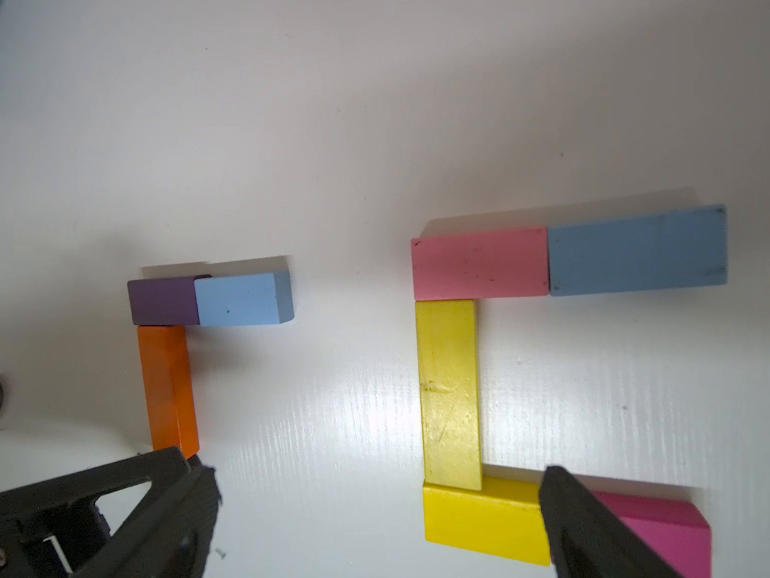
The magenta block @ (661, 528) lies at a distance from the pink block @ (479, 262) of about 0.132 meters.
Based on the photo, the length of the pink block @ (479, 262) is estimated at 0.060 meters.
The actual distance between the grey-blue block @ (638, 250) and the long yellow block @ (448, 391) is close to 0.097 meters.
The camera's distance to the short yellow block @ (481, 518) comes out to 0.170 meters.
